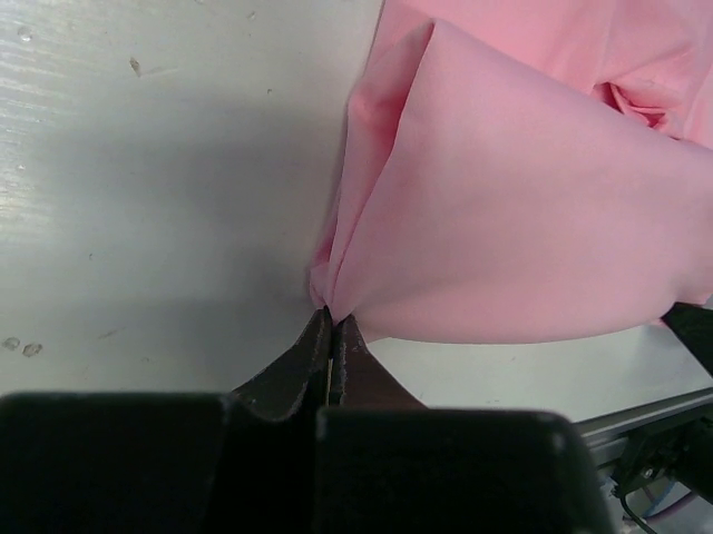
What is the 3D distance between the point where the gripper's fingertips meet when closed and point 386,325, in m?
0.024

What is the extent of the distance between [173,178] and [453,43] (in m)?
0.093

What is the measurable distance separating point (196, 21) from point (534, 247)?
5.88 inches

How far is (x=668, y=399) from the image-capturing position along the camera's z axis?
384 millimetres

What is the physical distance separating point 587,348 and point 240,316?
9.12 inches

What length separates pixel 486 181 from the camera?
0.512 feet

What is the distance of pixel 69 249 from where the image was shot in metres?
0.119

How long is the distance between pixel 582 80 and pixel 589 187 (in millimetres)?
44

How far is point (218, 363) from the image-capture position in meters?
0.155

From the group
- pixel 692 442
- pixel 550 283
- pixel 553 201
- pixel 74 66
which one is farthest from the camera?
pixel 692 442

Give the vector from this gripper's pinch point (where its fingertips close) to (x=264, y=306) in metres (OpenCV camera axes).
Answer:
(-0.026, -0.005, 0.006)

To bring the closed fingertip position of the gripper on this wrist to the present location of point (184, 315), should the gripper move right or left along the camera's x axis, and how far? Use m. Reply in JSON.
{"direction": "left", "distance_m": 0.050}

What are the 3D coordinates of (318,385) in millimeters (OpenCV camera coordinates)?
(-7, 23, 86)

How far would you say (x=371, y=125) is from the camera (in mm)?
139

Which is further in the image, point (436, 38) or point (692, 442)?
point (692, 442)

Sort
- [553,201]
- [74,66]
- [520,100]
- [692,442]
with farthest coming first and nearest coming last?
[692,442] → [553,201] → [520,100] → [74,66]

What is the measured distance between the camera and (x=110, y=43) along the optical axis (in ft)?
0.349

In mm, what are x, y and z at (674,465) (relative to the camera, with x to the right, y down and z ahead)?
(301, 185, 406)

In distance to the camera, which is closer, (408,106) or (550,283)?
(408,106)

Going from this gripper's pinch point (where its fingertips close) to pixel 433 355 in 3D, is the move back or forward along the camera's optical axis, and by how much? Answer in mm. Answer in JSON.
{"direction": "forward", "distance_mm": 60}

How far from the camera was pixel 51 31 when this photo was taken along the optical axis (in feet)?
0.330

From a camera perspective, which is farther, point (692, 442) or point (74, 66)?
point (692, 442)

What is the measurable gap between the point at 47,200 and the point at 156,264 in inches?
1.27

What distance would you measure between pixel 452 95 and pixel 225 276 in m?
0.093

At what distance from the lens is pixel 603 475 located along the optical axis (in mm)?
368

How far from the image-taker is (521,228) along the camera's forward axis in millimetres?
177

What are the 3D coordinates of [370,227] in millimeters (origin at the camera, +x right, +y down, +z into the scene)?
(5, -14, 142)
